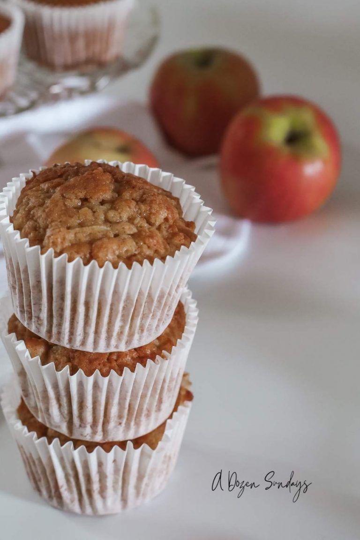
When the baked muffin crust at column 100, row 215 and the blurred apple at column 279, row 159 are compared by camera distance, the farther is the blurred apple.
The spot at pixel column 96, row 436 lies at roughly 0.36 m from the camera.
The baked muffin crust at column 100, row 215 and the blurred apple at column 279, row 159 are 0.21 m apart.
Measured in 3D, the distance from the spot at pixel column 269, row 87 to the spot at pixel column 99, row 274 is 0.40 m.
